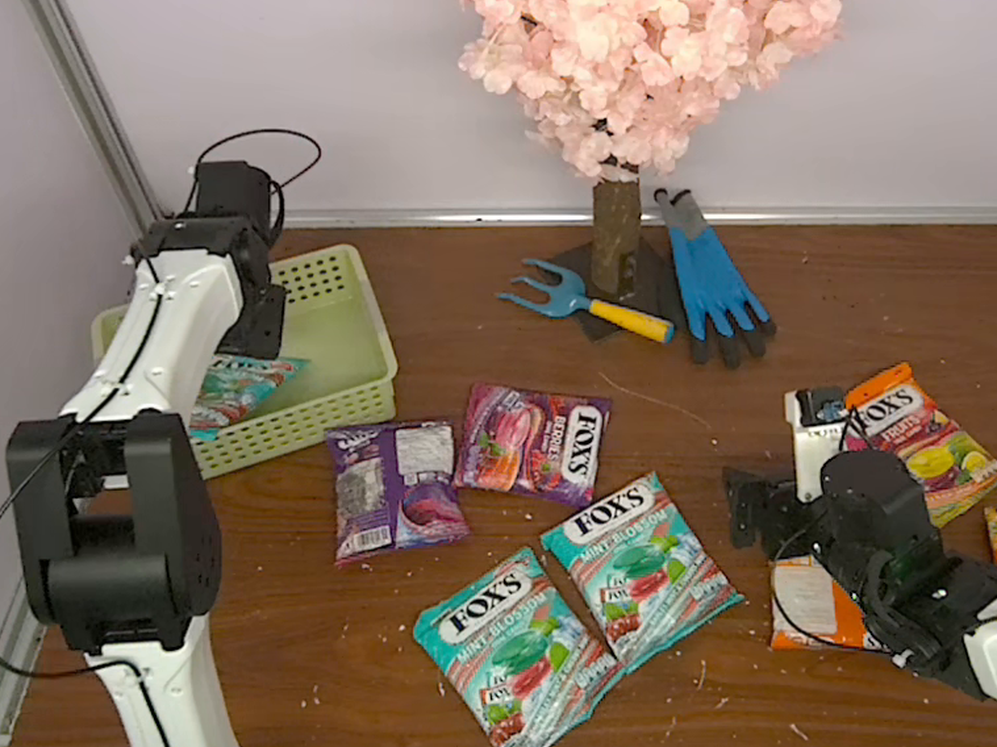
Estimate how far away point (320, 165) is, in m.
0.920
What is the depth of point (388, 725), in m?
0.841
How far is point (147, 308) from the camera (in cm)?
62.6
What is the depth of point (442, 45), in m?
0.765
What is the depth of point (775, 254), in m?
1.191
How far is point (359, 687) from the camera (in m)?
0.866
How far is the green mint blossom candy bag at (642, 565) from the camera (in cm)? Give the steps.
Edge pixels: (604, 498), (680, 632)
Actual span ≈ 14.5 cm
Span in pixels = sqrt((680 - 604)^2 + (632 - 498)^2) = 154 px
Focal length ≈ 950 px
Depth = focal length * actual span / span in pixels = 950 * 14.5 / 154 = 89.4 cm
